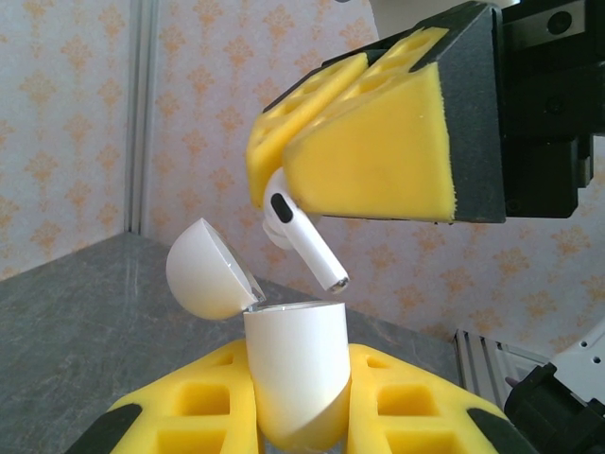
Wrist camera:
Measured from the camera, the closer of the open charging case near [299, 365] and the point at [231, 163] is the open charging case near [299, 365].
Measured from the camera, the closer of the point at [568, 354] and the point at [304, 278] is the point at [568, 354].
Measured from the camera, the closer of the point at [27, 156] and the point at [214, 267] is the point at [214, 267].
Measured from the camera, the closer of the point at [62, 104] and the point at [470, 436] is the point at [470, 436].
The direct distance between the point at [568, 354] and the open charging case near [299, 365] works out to 40.2 cm.
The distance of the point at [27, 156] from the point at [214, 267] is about 67.2 cm.
